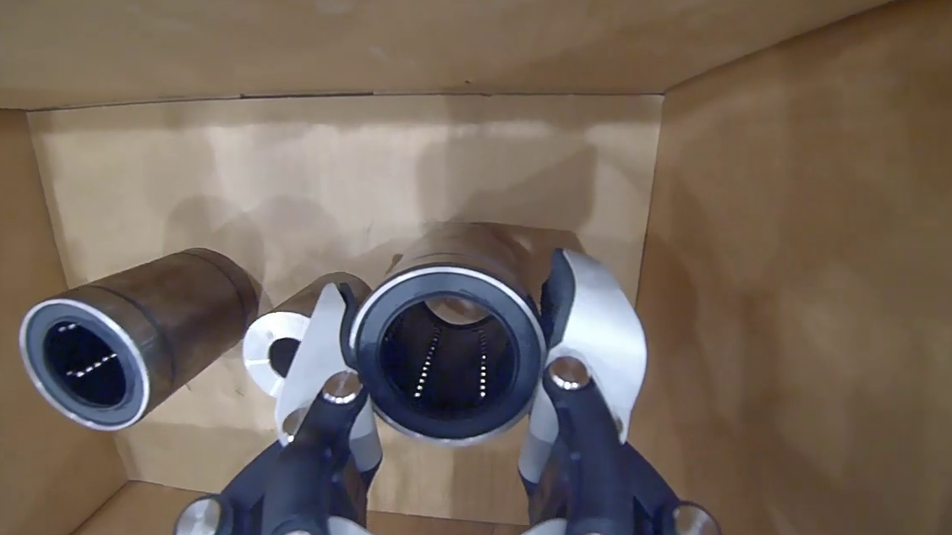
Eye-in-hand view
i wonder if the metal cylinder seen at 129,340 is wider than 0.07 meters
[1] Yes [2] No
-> [2]
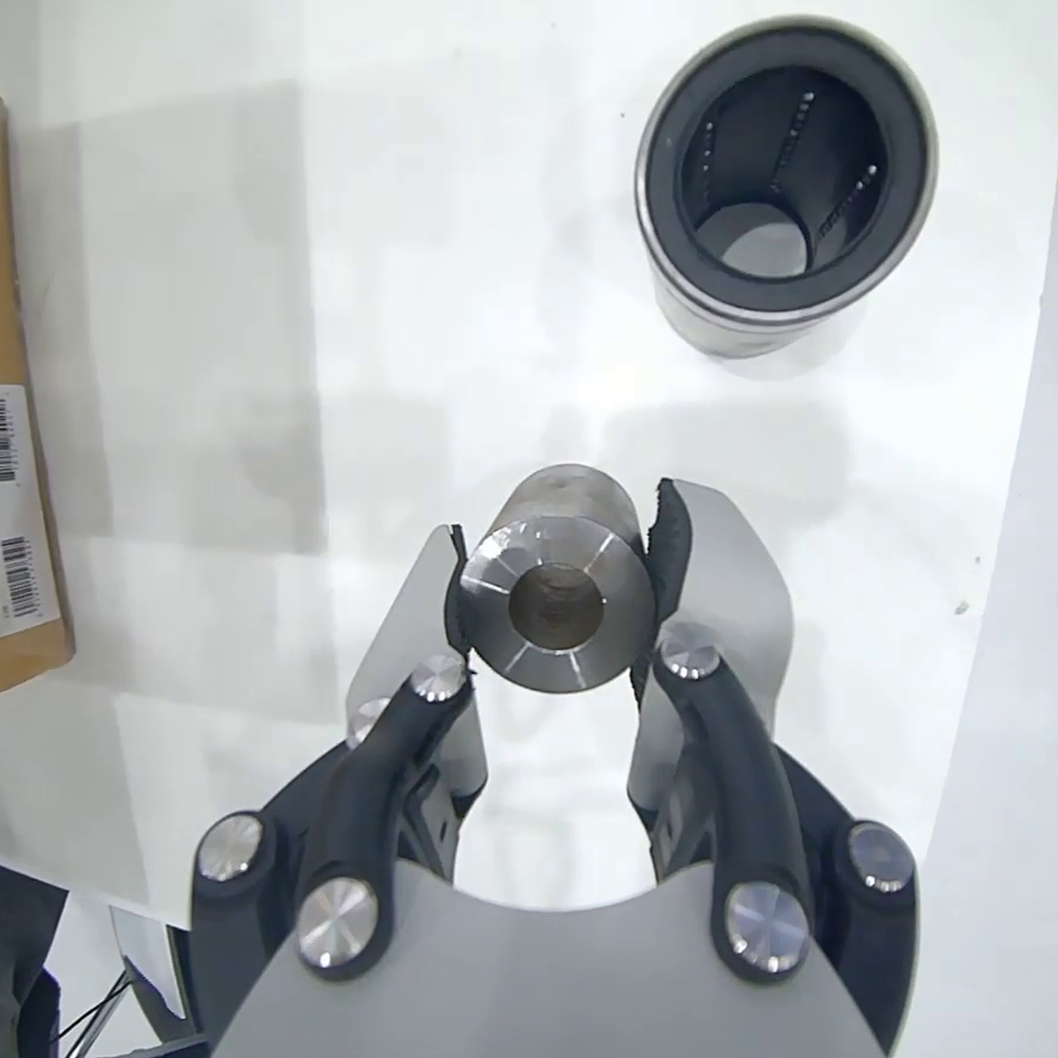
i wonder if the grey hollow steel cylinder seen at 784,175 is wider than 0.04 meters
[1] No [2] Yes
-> [2]
